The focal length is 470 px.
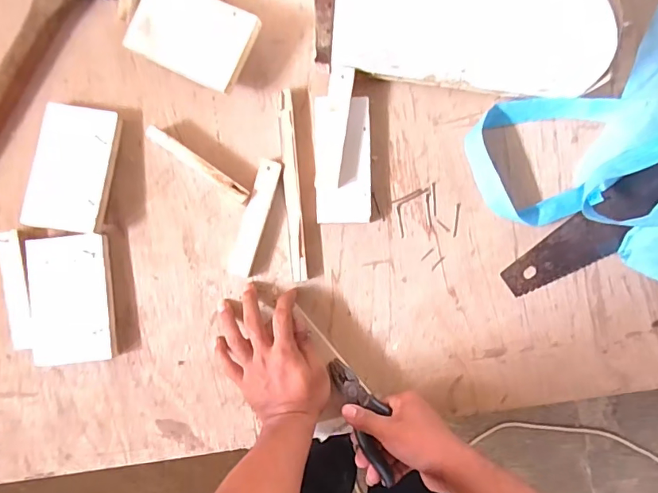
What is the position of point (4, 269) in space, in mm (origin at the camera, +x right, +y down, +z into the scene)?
(-381, 27, 550)

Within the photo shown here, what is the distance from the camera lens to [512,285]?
0.573 meters

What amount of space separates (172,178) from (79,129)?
0.371ft

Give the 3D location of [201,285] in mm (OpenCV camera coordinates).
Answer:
(-155, 48, 570)

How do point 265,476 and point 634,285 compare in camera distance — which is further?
point 634,285

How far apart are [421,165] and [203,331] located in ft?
1.099

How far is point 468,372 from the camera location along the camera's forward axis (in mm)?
572

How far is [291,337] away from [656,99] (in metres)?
0.475

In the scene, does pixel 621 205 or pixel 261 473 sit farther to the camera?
pixel 621 205

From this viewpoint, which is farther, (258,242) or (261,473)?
(258,242)

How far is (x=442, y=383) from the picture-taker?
1.871 feet

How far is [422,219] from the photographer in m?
0.576

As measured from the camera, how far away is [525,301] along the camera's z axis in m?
0.573

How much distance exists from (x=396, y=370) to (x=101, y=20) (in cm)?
55.9

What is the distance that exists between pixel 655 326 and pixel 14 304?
2.512 feet

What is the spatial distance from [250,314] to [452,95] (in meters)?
0.360

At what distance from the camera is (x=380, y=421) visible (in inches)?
20.03

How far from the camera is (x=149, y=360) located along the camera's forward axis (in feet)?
1.862

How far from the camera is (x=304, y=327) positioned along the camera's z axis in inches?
21.30

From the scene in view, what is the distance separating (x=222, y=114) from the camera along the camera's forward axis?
576 mm

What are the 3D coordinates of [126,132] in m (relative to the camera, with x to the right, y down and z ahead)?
(-0.247, -0.139, 0.572)
